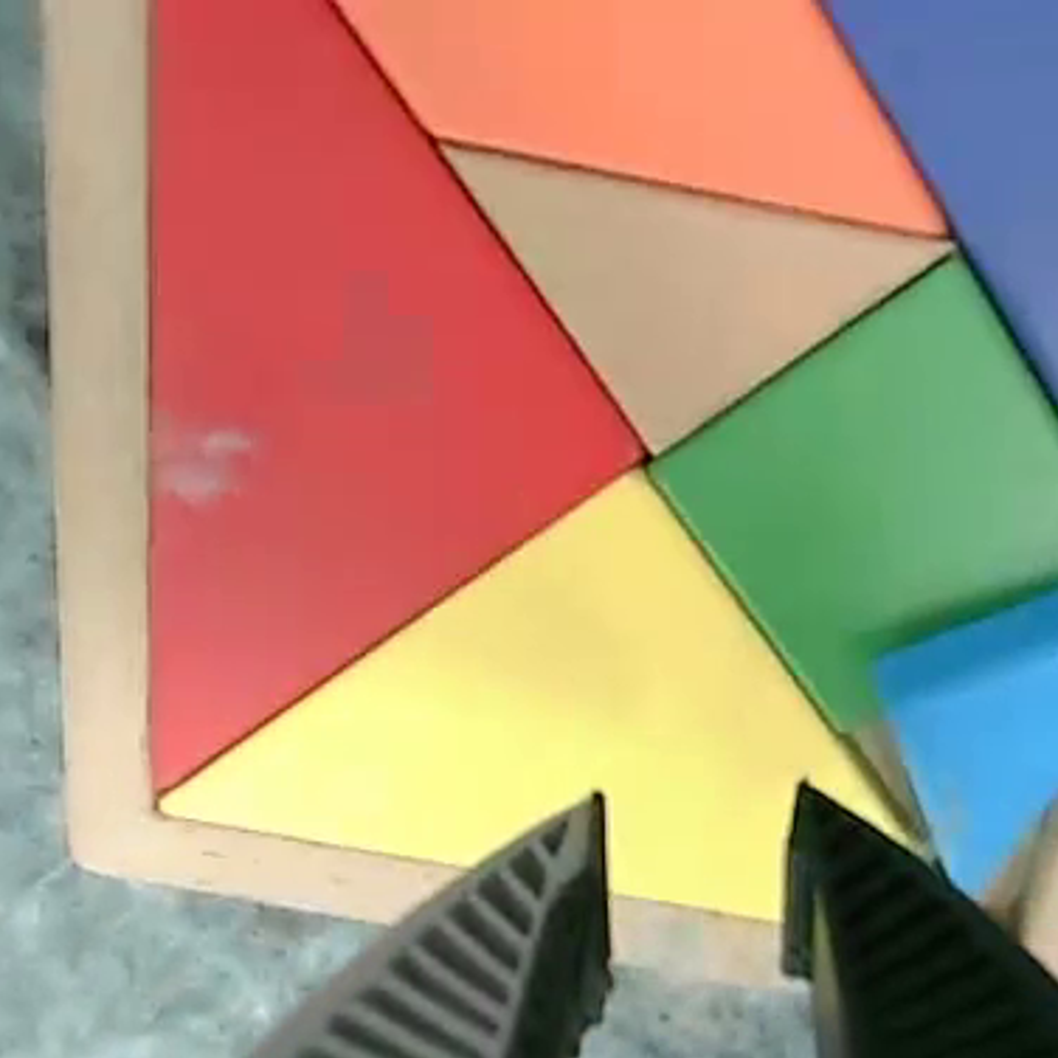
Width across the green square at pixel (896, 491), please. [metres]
0.034 m
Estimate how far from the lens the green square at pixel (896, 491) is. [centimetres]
12.2 cm
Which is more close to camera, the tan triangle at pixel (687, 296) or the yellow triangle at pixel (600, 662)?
the tan triangle
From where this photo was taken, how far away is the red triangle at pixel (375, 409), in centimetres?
12.4 cm
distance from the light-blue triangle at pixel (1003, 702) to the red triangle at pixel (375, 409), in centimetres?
6.7 cm
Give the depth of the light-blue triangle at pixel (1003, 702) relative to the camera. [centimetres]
12.5 cm
